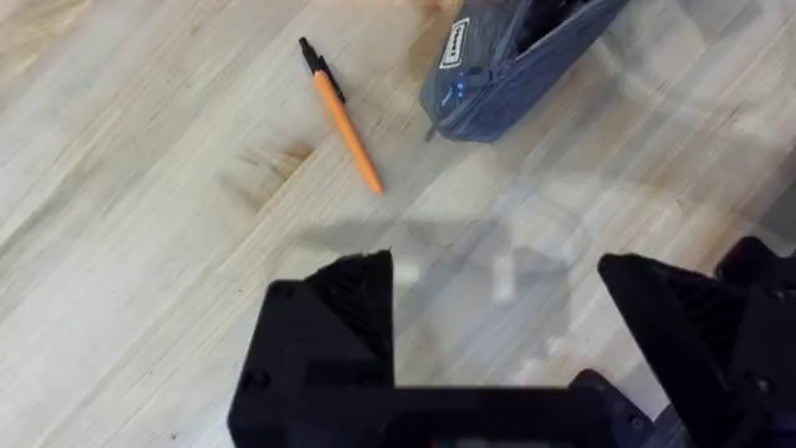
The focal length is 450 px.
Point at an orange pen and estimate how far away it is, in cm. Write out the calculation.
Position in the image: (327, 86)
Opposite edges: (302, 37), (381, 192)
Size in the image = sqrt((381 - 302)^2 + (192 - 37)^2) = 174 px
True size ≈ 14.7 cm
Depth = focal length * true size / size in the image = 450 * 14.7 / 174 = 38.0 cm
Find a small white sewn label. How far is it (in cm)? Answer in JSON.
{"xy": [452, 56], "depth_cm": 34.1}
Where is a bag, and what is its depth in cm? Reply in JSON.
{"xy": [518, 39], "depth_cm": 30.4}
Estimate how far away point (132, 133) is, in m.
0.380
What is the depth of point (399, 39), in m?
0.389
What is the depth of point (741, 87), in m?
0.392
